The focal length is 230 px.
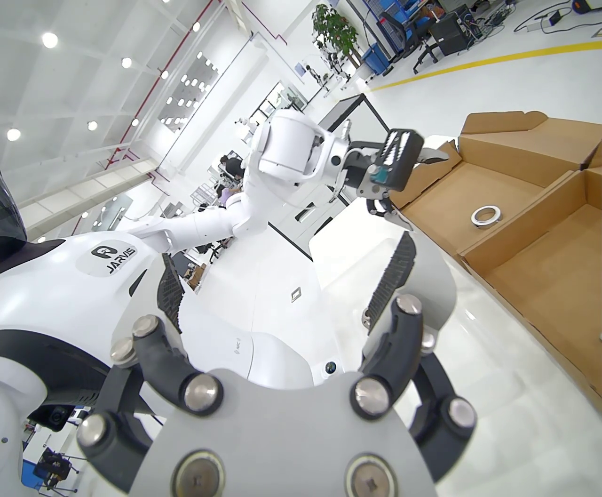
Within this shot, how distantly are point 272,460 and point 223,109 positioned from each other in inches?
253.66

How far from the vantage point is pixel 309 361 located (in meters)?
1.441

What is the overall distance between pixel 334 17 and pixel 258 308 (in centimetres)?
520.1

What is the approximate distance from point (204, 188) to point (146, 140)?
2.059m

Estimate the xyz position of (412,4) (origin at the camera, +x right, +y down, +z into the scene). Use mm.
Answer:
(2133, -4003, 3378)

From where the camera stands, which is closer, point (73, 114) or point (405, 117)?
point (405, 117)

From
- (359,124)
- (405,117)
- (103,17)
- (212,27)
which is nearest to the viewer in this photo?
(359,124)

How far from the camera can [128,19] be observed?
343.4cm

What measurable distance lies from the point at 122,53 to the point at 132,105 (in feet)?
4.264

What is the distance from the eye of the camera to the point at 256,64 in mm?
4979

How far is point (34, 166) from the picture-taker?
3878 mm

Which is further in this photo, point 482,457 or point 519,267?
point 519,267

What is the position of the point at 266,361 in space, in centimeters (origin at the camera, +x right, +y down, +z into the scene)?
(-4.3, 25.2, 47.9)

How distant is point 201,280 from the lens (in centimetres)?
501.9

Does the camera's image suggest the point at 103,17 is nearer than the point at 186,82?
Yes

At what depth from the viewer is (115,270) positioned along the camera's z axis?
0.348 m

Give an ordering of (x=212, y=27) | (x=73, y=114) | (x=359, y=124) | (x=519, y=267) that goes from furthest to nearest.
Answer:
1. (x=212, y=27)
2. (x=73, y=114)
3. (x=359, y=124)
4. (x=519, y=267)

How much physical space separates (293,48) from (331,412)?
6.172 m

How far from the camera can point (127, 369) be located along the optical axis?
78 mm

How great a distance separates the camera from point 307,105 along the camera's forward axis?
5.042 meters

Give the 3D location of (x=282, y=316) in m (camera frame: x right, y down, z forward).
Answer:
(-0.045, 0.673, 2.052)

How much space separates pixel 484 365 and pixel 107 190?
6682 millimetres

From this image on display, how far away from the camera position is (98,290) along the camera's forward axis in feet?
1.037
